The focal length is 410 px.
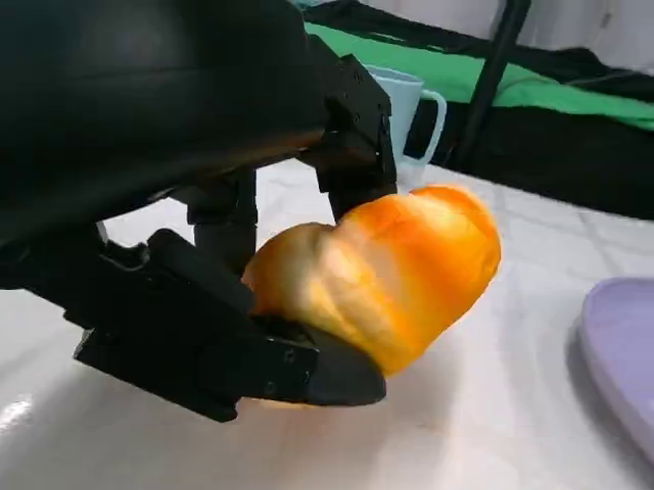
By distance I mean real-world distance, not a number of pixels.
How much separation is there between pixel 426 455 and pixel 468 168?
409 millimetres

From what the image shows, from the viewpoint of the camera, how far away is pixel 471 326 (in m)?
0.228

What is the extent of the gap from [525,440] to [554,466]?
0.013 meters

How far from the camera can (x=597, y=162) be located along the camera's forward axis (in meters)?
0.451

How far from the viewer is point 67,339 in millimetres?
172

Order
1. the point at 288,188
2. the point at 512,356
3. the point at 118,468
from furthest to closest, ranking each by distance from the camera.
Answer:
the point at 288,188 > the point at 512,356 > the point at 118,468

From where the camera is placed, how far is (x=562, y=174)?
1.517 feet

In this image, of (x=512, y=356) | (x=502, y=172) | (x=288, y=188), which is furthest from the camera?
(x=502, y=172)

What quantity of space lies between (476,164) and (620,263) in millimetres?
205

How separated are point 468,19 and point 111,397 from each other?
1.331 metres

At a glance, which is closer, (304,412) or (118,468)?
(118,468)

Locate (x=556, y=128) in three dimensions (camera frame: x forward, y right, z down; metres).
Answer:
(0.461, 0.259, -0.138)

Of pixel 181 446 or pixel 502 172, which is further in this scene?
pixel 502 172

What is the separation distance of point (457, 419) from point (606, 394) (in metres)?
0.069

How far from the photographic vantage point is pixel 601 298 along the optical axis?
23.8cm

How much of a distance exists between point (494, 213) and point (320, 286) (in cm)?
32.0

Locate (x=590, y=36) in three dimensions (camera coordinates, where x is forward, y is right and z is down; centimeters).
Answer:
(131.1, 85.0, -69.8)

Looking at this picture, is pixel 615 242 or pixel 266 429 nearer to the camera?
pixel 266 429

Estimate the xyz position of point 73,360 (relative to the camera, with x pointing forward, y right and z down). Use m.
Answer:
(0.164, -0.106, 0.047)

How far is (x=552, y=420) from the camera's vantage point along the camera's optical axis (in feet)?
0.585

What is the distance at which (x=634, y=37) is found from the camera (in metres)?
1.289

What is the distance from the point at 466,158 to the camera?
1.629 feet

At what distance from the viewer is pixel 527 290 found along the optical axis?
273mm
